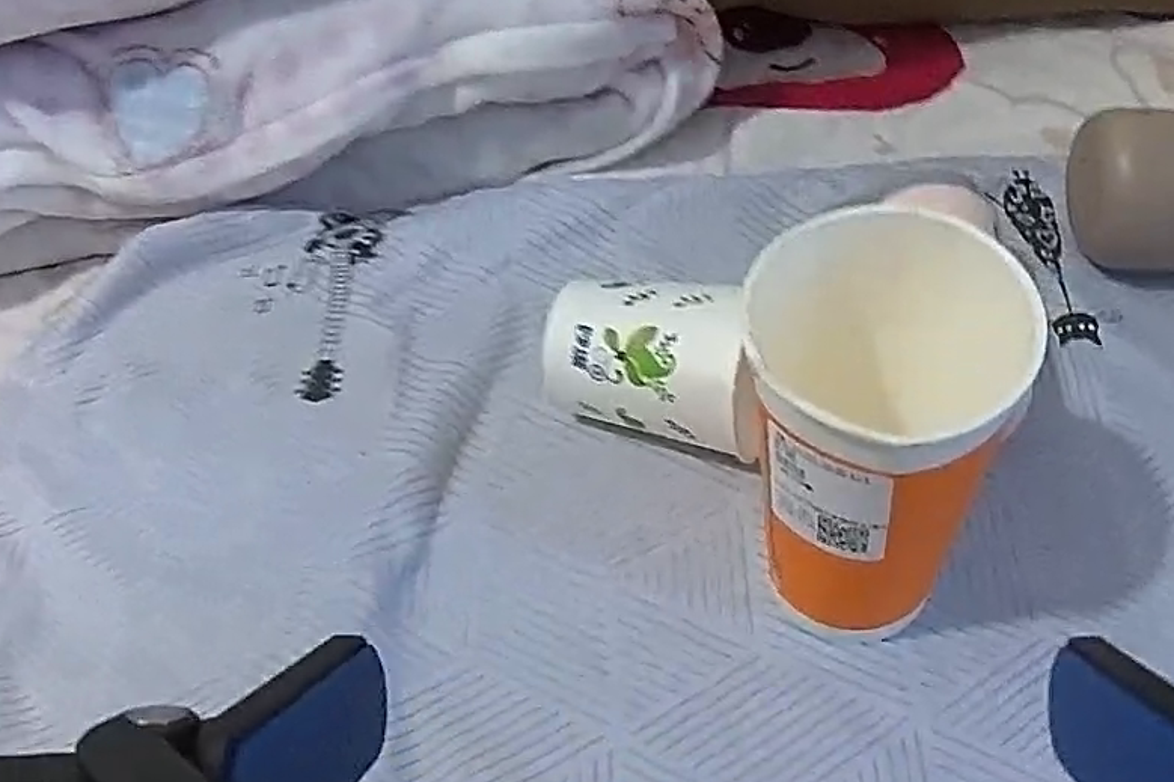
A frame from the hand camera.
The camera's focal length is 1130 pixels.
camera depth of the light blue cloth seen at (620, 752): 14 inches.
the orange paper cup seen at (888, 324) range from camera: 13 inches.
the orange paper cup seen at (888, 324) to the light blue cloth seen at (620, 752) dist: 6 inches.
